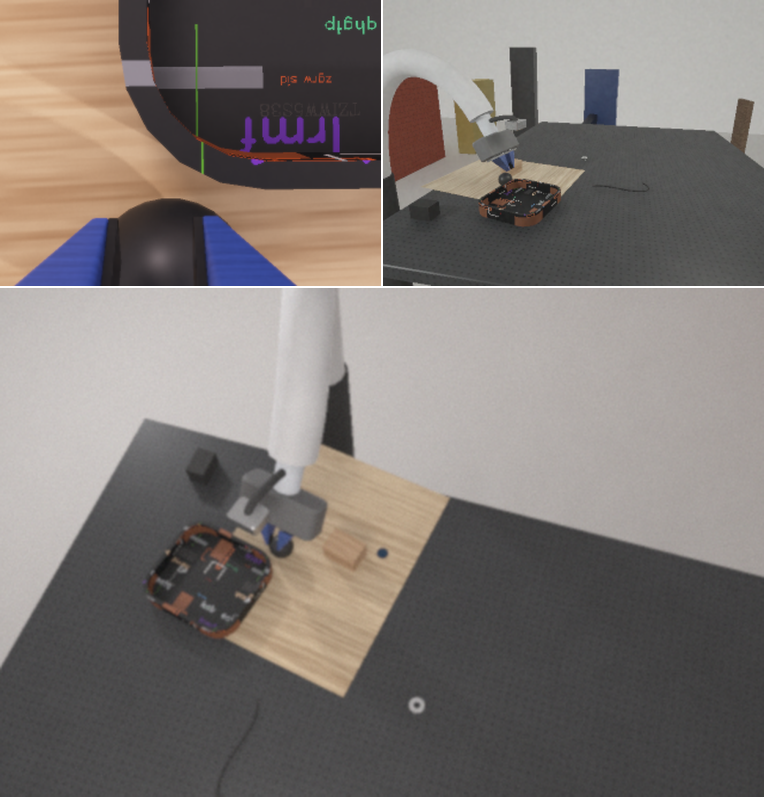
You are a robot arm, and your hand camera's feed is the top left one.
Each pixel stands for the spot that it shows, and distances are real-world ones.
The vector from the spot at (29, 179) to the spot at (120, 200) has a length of 0.028m.
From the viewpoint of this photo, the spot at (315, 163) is 0.152m away.
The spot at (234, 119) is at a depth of 0.177m.
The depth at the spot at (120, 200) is 0.181m.
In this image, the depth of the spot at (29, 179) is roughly 0.179m.
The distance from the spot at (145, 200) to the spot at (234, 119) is 0.036m.
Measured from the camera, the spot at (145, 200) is 0.181m away.
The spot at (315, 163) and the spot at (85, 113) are 0.069m apart.
